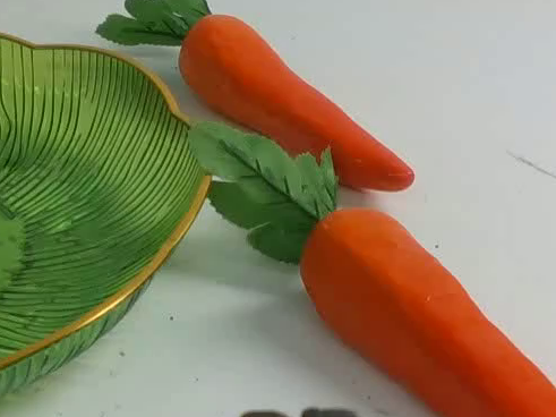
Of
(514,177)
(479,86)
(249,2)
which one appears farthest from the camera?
(249,2)

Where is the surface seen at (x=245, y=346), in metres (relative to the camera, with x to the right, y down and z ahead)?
(-0.011, 0.047, 0.349)

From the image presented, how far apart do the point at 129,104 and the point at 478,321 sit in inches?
7.27

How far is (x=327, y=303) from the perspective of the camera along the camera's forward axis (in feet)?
1.115

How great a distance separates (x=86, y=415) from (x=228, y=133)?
0.116 metres

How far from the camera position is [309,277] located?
34.4 centimetres

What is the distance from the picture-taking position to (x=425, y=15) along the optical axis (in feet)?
1.914

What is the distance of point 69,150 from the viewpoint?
433mm

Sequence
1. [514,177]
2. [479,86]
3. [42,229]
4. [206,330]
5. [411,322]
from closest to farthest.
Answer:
[411,322], [206,330], [42,229], [514,177], [479,86]

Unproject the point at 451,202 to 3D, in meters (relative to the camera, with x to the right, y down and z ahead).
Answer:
(0.071, -0.003, 0.424)

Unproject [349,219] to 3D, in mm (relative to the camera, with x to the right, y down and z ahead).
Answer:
(24, 4, 341)

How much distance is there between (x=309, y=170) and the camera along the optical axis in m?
0.381

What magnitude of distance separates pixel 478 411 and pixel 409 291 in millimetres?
43

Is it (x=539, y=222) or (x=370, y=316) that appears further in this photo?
(x=539, y=222)

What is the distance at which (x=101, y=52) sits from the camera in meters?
0.440

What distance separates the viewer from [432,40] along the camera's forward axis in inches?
21.91

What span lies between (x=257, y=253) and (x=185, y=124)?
57 mm

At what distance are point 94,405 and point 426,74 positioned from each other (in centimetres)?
27.2

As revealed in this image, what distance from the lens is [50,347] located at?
0.288 m

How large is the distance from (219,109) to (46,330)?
15.7 cm

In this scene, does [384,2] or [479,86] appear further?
[384,2]

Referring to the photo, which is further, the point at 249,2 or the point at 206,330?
the point at 249,2

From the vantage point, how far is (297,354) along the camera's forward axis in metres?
0.346
